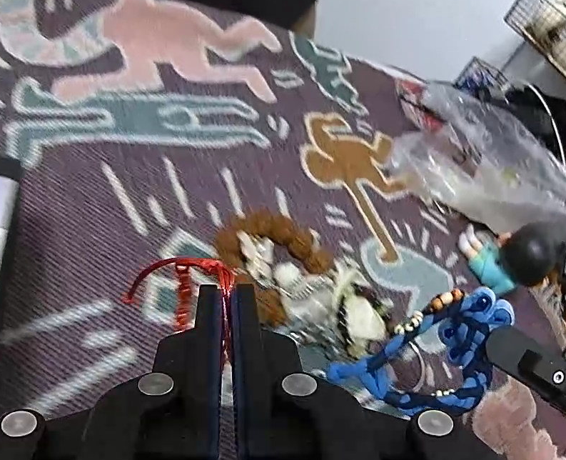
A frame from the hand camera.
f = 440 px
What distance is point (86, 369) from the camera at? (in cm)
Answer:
19.6 centimetres or so.
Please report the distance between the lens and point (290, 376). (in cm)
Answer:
Roughly 8.5 centimetres from the viewpoint.
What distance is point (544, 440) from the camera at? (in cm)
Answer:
The camera is 33.5 centimetres from point (544, 440).
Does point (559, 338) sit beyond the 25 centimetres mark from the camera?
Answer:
Yep
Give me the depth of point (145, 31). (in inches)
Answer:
Maybe 15.0 inches.
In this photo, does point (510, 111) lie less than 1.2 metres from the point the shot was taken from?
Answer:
Yep
